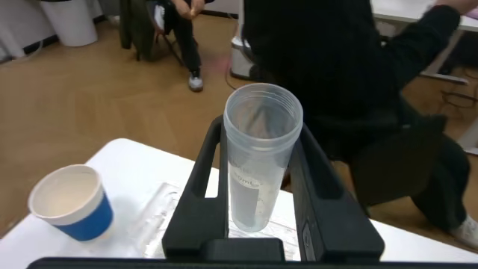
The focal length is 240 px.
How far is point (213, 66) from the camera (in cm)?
216.6
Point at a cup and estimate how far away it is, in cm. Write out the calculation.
Position in the image: (69, 202)
Edges: (41, 179), (111, 220)
Span in the image = sqrt((111 - 41)^2 + (220 - 179)^2) = 81 px
Real span: about 10.3 cm
Distance from the camera = focal length * real span / span in the image = 240 * 10.3 / 81 = 30.5 cm
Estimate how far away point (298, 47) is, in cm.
56.5
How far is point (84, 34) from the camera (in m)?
2.385
